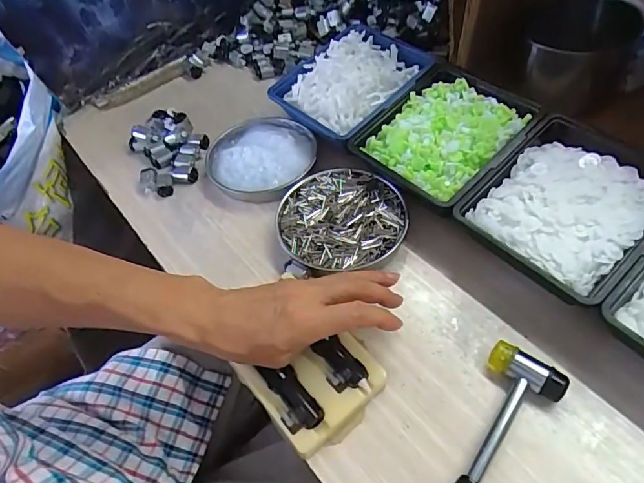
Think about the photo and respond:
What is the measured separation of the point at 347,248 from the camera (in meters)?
0.448

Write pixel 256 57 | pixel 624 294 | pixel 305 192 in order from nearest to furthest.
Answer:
pixel 624 294, pixel 305 192, pixel 256 57

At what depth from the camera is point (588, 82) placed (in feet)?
1.792

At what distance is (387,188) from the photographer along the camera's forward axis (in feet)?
1.592

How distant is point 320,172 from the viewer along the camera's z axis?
1.674 ft

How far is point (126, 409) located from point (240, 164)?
0.294 meters

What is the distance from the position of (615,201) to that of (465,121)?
164 mm

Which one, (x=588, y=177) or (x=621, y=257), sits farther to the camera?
(x=588, y=177)

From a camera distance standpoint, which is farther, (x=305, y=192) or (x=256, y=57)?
(x=256, y=57)

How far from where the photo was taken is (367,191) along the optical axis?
1.598ft

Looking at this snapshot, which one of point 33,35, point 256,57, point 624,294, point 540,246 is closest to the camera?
point 624,294

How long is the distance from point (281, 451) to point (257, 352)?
0.546ft

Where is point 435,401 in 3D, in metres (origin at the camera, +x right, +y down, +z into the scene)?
(0.094, 0.131, 0.367)

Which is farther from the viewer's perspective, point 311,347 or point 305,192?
point 305,192

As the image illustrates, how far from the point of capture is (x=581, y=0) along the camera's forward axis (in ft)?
1.759

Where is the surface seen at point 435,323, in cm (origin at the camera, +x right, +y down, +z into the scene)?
(10.5, 7.6, 41.0)

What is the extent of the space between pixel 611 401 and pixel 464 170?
0.239 meters

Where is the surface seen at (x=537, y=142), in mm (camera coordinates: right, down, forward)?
(218, -100, 439)

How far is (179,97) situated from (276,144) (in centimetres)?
21.6

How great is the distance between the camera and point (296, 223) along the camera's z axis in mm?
475

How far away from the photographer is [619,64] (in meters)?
0.526

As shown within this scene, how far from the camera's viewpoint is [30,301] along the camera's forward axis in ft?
1.121

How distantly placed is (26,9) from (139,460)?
1.773ft
